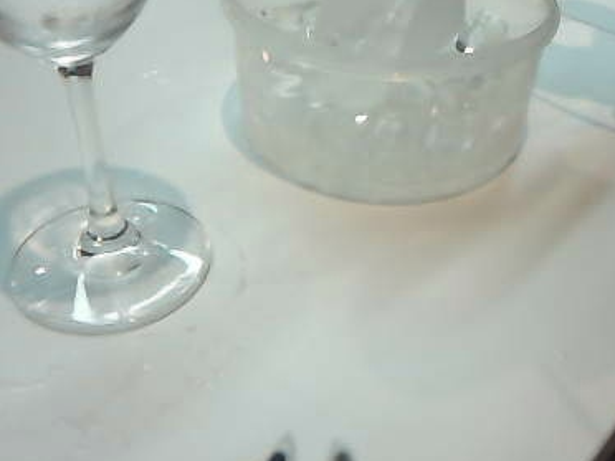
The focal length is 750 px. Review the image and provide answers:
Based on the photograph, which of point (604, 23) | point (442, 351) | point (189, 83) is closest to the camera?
point (442, 351)

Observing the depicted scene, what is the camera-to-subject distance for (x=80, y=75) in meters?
0.242

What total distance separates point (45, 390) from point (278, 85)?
0.147 metres

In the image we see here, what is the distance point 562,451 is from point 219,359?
0.118 metres

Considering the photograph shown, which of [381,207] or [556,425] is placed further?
[381,207]

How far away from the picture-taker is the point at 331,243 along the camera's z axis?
312mm

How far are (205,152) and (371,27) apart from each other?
10.1 centimetres

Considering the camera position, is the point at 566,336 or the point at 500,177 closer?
the point at 566,336

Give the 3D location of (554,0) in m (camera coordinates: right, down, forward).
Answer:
(0.112, -0.104, 0.327)

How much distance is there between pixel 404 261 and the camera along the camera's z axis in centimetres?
30.3

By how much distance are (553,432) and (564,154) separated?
0.165 metres

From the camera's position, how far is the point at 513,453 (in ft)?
0.776

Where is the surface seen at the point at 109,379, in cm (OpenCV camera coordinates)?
(-6.5, 4.9, 26.1)

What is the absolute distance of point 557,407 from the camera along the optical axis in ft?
0.817

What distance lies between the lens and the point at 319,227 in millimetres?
319

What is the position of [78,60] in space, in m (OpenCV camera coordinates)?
(-0.069, -0.052, 0.232)

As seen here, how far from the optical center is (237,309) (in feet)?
0.930

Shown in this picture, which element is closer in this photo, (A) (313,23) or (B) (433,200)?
(B) (433,200)

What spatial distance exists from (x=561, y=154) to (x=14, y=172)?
0.838ft

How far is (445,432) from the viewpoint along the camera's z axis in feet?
0.796

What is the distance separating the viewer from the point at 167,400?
0.834 feet

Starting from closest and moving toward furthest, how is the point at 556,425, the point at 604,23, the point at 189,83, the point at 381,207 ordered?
the point at 556,425, the point at 381,207, the point at 189,83, the point at 604,23

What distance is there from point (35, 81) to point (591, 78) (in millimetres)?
307
